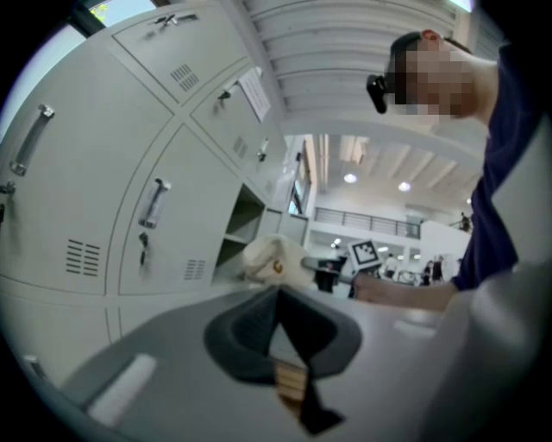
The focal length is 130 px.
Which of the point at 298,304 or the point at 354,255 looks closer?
the point at 298,304

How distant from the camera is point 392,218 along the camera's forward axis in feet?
16.753

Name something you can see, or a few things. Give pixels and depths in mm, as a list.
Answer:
- bag [263, 258]: 391 mm

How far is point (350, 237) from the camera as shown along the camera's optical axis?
5745 mm

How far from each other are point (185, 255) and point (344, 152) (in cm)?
590.0

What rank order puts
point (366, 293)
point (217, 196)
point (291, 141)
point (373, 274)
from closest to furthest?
1. point (366, 293)
2. point (373, 274)
3. point (217, 196)
4. point (291, 141)

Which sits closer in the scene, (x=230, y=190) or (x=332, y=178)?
(x=230, y=190)

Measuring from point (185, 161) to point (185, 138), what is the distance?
5.7cm

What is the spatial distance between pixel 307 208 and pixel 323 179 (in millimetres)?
1658

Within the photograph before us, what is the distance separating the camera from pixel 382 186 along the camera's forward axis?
5.357 meters

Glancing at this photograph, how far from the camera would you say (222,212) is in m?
0.429

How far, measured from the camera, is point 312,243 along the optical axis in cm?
625.8

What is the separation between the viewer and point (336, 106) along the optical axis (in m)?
1.238

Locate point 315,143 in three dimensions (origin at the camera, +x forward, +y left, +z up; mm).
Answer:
(4123, -1361, 2765)

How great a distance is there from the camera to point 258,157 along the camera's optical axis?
1.839 ft

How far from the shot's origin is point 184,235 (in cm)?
30.4

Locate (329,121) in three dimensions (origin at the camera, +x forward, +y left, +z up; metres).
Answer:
(1.237, -0.607, 1.170)

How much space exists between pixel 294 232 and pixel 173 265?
21.93 inches
